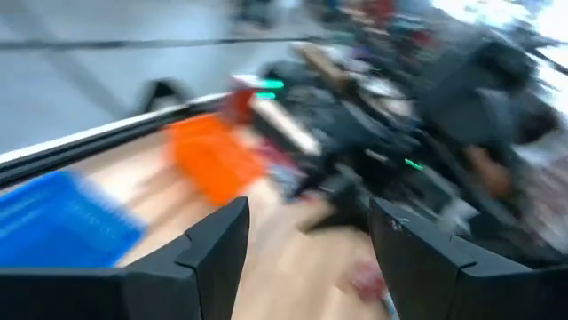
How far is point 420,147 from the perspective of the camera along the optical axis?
0.269 metres

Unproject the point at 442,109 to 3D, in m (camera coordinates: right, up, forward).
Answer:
(0.117, 0.039, 0.214)

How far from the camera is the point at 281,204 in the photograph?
568mm

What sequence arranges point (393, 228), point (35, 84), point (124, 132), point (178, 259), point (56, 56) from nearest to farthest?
point (178, 259) → point (393, 228) → point (124, 132) → point (35, 84) → point (56, 56)

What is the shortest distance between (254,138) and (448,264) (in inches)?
24.33

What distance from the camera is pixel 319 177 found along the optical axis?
1.106 ft

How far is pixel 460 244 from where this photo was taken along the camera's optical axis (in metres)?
0.069

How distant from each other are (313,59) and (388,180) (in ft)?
4.819

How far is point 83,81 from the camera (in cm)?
167.8

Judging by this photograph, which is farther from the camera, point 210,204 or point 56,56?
point 56,56

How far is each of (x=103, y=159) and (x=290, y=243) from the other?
0.323 meters

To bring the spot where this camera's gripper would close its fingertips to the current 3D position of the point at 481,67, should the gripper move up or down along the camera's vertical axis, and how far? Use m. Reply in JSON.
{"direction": "up", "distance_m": 0.089}

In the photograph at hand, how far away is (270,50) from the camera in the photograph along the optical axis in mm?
4108

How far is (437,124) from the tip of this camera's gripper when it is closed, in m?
0.157

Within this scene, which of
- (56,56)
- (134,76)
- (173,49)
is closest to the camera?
(56,56)

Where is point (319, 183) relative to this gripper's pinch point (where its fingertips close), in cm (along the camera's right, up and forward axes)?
(2.9, -0.6, 23.2)

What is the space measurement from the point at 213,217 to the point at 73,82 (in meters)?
2.001

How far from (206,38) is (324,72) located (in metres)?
2.013

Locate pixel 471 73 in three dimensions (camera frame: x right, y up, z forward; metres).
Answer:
(0.135, 0.065, 0.207)

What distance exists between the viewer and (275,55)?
4.118 meters

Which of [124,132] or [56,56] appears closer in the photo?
[124,132]

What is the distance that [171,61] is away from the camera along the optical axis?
7.817 ft

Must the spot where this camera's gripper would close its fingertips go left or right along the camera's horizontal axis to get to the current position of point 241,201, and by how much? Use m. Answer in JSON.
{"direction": "left", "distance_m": 0.025}

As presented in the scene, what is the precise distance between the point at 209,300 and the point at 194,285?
0.035 feet

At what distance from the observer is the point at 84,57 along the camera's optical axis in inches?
71.39

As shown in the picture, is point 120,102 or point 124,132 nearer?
point 124,132

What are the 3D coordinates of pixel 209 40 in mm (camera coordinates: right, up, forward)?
(-831, 1318, 3099)
